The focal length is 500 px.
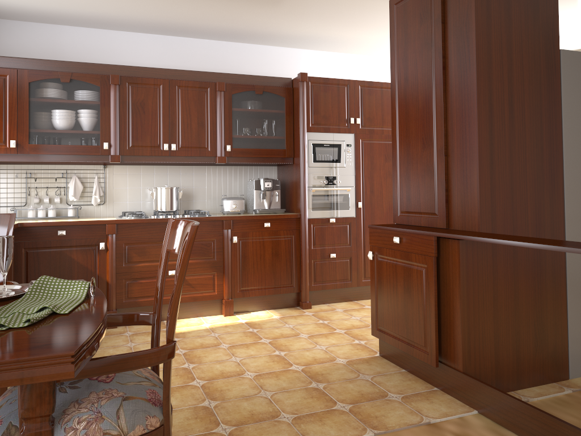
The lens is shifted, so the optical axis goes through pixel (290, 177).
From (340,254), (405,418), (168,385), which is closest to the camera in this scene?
(168,385)

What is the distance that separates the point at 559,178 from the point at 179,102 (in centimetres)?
285

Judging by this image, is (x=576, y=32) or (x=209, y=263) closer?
(x=209, y=263)

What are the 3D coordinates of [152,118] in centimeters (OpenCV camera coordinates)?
(-111, -48, 406)

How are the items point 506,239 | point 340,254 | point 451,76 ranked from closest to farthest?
point 506,239, point 451,76, point 340,254

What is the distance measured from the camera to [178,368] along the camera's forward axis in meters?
2.89

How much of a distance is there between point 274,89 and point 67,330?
12.1 ft

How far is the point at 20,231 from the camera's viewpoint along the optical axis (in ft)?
11.8

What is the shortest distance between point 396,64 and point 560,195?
1189 millimetres

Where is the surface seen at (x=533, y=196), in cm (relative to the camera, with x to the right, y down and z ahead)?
(125, 9, 258)

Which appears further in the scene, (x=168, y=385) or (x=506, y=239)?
(x=506, y=239)

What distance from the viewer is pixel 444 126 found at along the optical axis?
2.67 metres

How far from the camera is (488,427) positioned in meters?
2.14

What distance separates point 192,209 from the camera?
4.62 m

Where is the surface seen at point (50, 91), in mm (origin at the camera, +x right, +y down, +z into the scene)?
(-1814, -656, 3796)

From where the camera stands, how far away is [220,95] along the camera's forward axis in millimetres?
4243

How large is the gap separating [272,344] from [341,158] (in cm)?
188

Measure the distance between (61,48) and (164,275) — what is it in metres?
3.59

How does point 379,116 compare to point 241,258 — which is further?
point 379,116

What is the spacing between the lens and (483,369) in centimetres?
243

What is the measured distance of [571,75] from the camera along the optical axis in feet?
8.88

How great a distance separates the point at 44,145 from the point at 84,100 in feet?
1.46

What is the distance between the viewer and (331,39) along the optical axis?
4.76 meters
